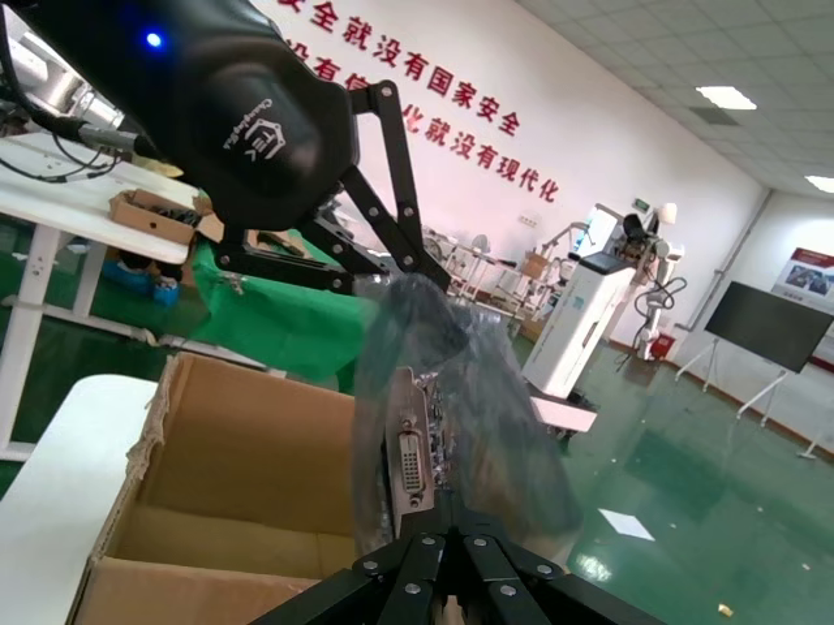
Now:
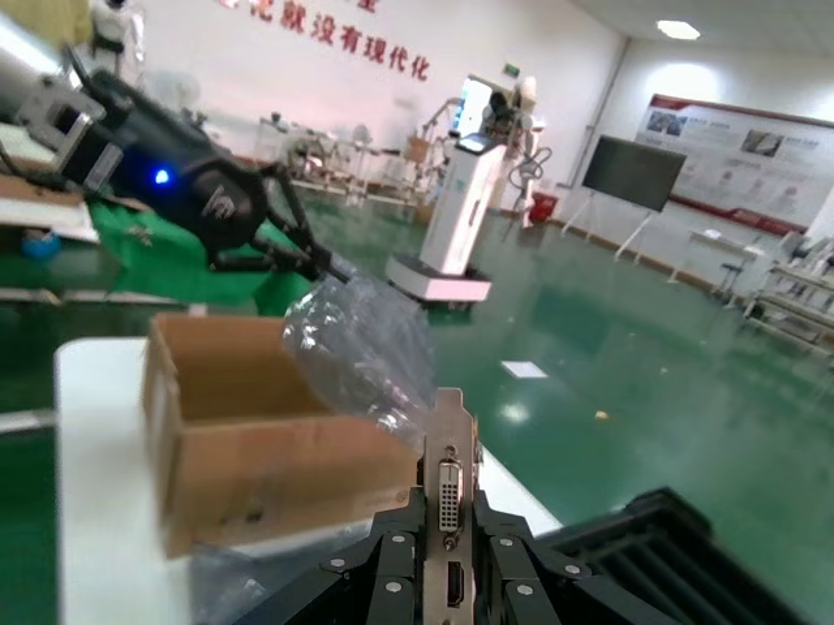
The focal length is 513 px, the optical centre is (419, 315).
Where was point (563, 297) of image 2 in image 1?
[675, 448]
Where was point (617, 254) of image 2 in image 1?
[739, 411]
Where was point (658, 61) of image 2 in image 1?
[805, 216]
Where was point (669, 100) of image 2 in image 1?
[814, 256]
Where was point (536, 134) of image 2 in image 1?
[671, 262]
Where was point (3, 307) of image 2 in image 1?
[104, 338]
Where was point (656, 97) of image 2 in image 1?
[799, 251]
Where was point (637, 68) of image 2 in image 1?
[780, 220]
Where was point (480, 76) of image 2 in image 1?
[607, 206]
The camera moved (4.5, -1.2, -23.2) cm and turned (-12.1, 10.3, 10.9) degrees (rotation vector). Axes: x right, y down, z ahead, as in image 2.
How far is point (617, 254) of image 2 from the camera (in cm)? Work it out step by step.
In image 1: (739, 411)
Lens distortion: small
With the camera's turn undone = (739, 411) rotated by (12.1, -10.3, -10.9) degrees = (623, 250)
Disparity in x = 623 − 617 = 6 px, too small to triangulate
Estimated depth ≈ 782.0 cm
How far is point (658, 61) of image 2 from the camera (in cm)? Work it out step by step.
In image 1: (805, 216)
Lens distortion: small
With the camera's turn undone = (805, 216) rotated by (12.1, -10.3, -10.9) degrees = (666, 53)
Disparity in x = 666 − 658 = 8 px, too small to triangulate
Estimated depth ≈ 773.3 cm
